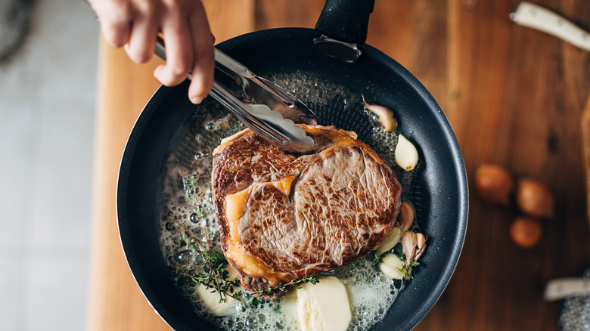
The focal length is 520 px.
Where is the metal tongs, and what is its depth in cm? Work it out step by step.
Location: (261, 106)
Edge pixels: (158, 37), (312, 143)
Size in the image = √((312 - 158)² + (143 - 37)²) = 187 px
Actual size ≈ 14.0 cm
Distance from the camera = focal length × actual size / size in the image = 520 × 14.0 / 187 = 38.9 cm
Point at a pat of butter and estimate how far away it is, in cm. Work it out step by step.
Location: (215, 298)
Edge pixels: (209, 310), (231, 268)
Size in the image = √((231 - 209)² + (310 - 268)²) = 47 px
Actual size ≈ 3.8 cm
Distance from the camera = focal length × actual size / size in the image = 520 × 3.8 / 47 = 42.0 cm
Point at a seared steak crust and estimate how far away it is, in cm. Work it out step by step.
Location: (299, 205)
Edge pixels: (218, 221), (399, 187)
Size in the image = √((399 - 218)² + (221 - 187)²) = 184 px
Actual size ≈ 14.2 cm
Distance from the camera = focal length × actual size / size in the image = 520 × 14.2 / 184 = 40.1 cm
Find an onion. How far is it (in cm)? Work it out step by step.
Location: (534, 198)
Edge pixels: (518, 181), (551, 216)
Size in the image = √((551 - 518)² + (216 - 181)²) = 48 px
Actual size ≈ 4.5 cm
Distance from the camera = focal length × actual size / size in the image = 520 × 4.5 / 48 = 48.8 cm
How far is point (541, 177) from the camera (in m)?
0.50
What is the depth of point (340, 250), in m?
0.40
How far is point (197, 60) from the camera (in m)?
0.30
